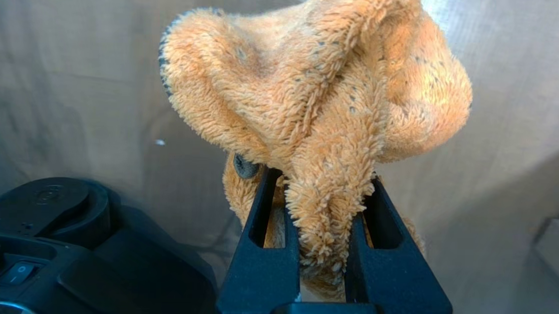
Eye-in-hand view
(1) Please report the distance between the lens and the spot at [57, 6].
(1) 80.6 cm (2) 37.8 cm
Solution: (2) 37.8 cm
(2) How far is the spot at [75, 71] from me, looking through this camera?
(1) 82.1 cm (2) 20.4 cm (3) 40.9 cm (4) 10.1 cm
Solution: (3) 40.9 cm
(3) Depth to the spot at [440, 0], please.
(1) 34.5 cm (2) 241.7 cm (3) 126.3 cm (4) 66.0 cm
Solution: (1) 34.5 cm
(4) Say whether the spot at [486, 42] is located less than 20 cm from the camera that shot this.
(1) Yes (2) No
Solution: (2) No
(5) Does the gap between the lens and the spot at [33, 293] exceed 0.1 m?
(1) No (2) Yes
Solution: (2) Yes
